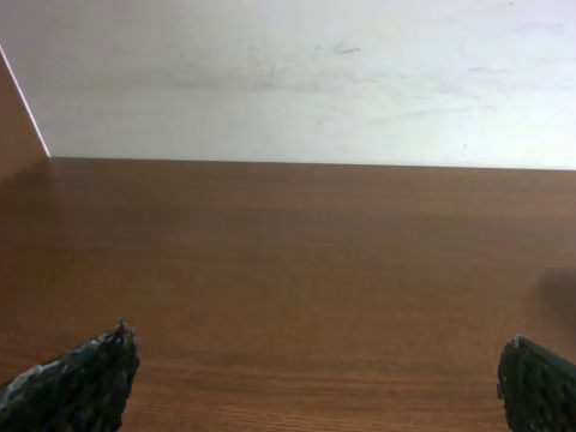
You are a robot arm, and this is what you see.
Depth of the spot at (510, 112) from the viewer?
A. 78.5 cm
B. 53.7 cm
B. 53.7 cm
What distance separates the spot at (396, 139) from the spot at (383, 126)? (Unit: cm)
3.0 cm.
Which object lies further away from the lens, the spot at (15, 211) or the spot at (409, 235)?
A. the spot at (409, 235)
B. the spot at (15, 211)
B. the spot at (15, 211)
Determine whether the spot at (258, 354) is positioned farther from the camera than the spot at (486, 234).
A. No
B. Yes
A. No
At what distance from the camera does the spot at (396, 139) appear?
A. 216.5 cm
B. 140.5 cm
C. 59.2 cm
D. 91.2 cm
C. 59.2 cm
